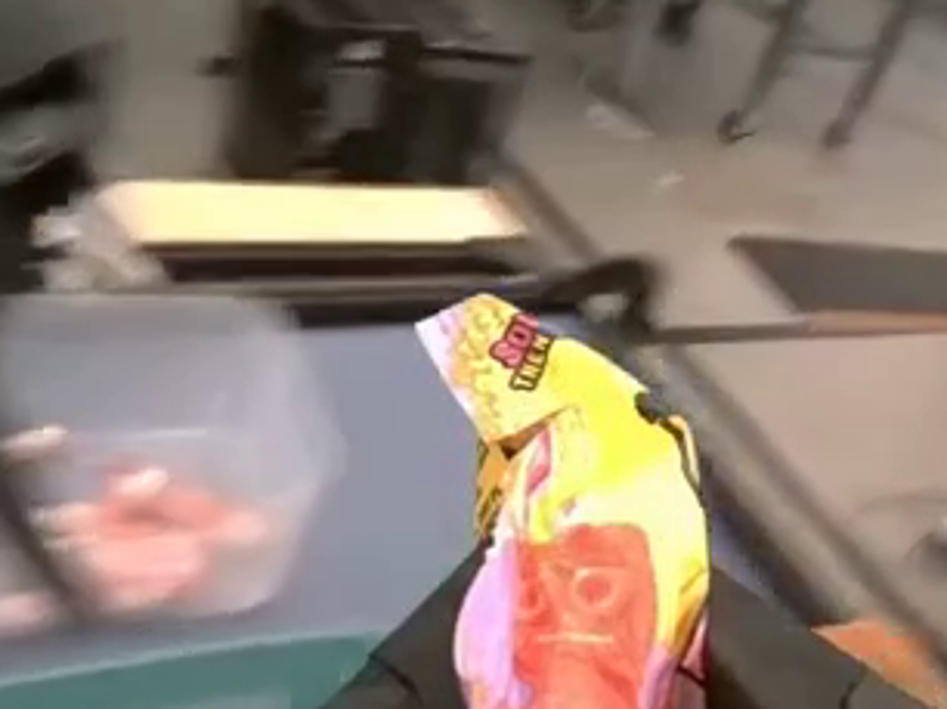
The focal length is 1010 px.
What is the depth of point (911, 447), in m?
2.319
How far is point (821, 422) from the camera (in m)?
2.291
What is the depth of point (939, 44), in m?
5.228
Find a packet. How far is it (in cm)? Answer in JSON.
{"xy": [589, 586], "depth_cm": 8.3}
